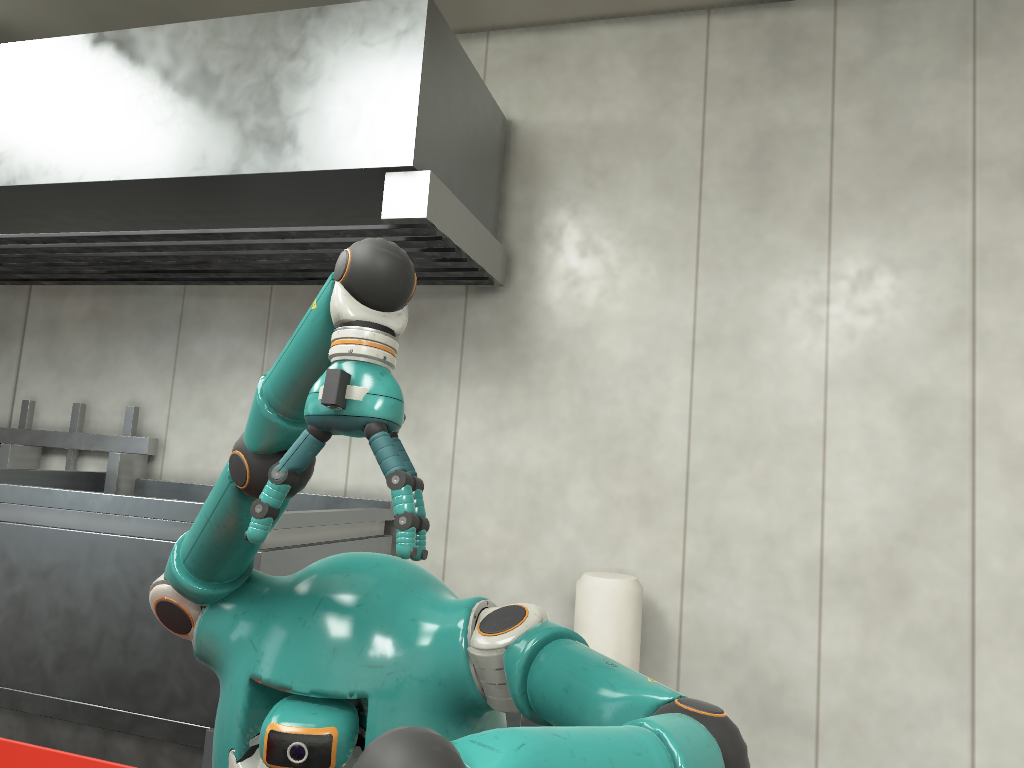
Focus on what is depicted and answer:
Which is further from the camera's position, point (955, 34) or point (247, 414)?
point (247, 414)

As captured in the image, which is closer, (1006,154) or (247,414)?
(1006,154)

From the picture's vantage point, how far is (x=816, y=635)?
169.7cm

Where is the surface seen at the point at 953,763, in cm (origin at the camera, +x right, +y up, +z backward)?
(91.9, -79.0, -159.3)

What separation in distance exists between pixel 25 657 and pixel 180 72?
4.236ft

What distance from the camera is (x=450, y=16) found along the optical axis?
6.813 ft

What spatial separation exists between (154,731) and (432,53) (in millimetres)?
1450

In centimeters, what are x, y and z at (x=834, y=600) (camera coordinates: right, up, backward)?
(71.5, -48.0, -169.7)

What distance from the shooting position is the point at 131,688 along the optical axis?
148.7 cm

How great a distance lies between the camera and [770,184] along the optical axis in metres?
1.858

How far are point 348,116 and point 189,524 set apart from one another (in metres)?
0.883

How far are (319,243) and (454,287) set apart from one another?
0.447 m

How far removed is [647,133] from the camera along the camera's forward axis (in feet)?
6.440

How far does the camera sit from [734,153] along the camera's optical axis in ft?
6.211

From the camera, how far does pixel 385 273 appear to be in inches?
26.55

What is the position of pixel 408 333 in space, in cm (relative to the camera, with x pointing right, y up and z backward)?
(-28.1, 13.7, -207.6)

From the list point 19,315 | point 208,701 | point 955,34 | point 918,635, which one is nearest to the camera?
point 208,701

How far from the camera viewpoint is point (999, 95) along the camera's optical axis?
1741 mm

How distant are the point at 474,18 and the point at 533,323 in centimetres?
85.6

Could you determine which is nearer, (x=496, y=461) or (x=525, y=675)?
(x=525, y=675)

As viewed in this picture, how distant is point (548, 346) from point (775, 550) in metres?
0.728

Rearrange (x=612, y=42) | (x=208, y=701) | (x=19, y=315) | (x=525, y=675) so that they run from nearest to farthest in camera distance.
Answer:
(x=525, y=675) < (x=208, y=701) < (x=612, y=42) < (x=19, y=315)

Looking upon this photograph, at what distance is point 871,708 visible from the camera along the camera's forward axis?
164.8 centimetres
